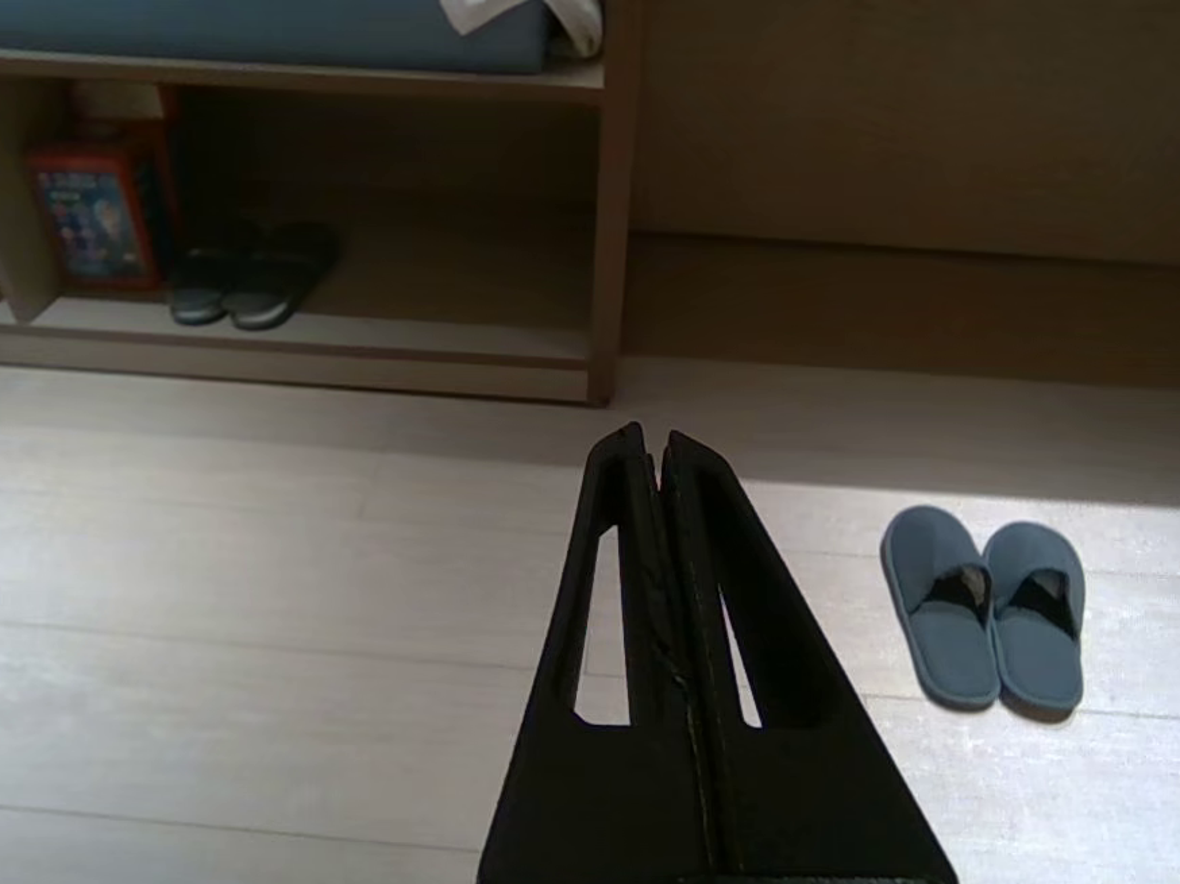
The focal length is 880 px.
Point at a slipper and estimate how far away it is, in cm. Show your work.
Location: (936, 568)
Edge pixels: (901, 621), (989, 595)
Apparent span = √((989 − 901)² + (621 − 595)²) = 92 px
True span ≈ 9.9 cm
Depth = focal length × true span ÷ apparent span = 880 × 9.9 ÷ 92 = 94.7 cm
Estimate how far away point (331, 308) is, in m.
1.254
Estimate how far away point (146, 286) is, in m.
1.261
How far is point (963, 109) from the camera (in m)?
1.411
